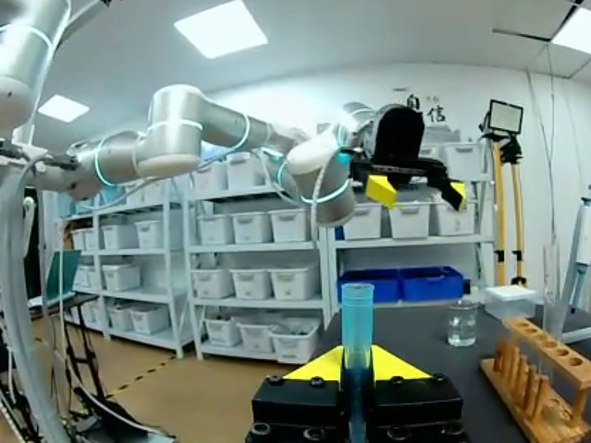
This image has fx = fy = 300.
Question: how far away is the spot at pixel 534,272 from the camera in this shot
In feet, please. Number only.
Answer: 6.6

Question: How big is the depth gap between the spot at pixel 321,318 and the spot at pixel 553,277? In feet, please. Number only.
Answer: 6.7

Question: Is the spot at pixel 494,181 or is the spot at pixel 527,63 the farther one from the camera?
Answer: spot at pixel 527,63

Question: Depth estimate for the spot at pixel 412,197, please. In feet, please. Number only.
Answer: 7.4

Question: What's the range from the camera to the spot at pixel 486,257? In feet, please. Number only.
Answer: 7.0

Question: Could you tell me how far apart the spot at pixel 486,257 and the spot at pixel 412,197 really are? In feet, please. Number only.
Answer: 2.7

